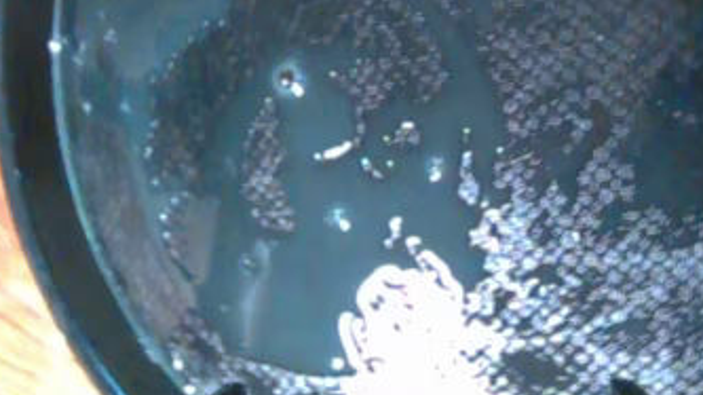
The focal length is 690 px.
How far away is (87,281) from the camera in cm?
29.0

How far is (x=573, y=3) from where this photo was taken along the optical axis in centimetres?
19.9

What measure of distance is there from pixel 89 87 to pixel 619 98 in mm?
202

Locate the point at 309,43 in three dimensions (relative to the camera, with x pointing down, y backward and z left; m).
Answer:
(-0.053, -0.238, 0.014)

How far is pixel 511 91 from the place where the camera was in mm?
211

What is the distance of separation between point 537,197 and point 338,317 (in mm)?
85

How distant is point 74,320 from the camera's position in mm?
286

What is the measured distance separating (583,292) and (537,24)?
0.278 feet

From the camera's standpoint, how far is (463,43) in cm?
21.6

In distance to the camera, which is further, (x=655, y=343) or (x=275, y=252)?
(x=275, y=252)

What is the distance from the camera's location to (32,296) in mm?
321

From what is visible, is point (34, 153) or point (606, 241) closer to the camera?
point (606, 241)

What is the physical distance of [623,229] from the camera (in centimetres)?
20.3

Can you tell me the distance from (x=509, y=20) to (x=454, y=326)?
4.00 inches

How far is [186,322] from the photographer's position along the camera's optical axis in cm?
27.8

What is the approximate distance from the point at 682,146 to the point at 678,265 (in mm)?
36

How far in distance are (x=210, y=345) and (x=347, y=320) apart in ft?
0.203

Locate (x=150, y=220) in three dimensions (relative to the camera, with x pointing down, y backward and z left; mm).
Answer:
(9, -278, 78)

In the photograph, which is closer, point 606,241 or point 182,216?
point 606,241

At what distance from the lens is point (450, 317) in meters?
0.230

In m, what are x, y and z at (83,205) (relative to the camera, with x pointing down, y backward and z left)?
(0.003, -0.292, 0.109)
